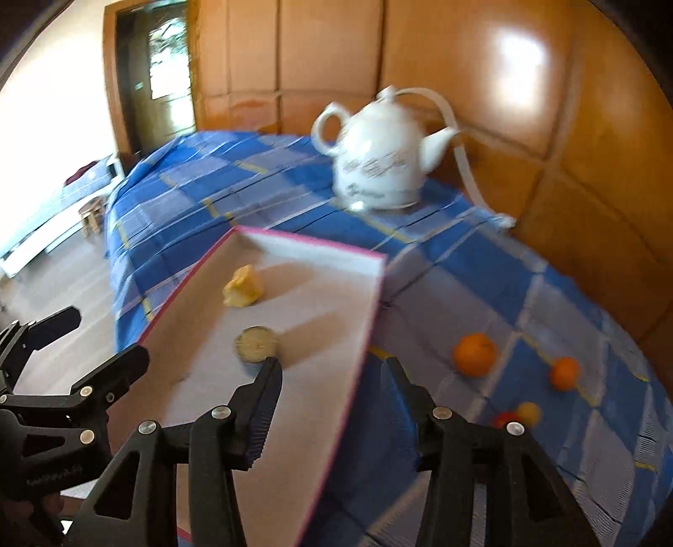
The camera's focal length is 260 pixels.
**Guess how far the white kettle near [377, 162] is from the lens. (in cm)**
~32 cm

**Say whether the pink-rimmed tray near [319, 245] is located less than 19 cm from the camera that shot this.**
no

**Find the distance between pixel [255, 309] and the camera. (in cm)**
~25 cm

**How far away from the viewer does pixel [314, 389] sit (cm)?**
~20 cm

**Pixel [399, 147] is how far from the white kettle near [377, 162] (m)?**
~0.04 m

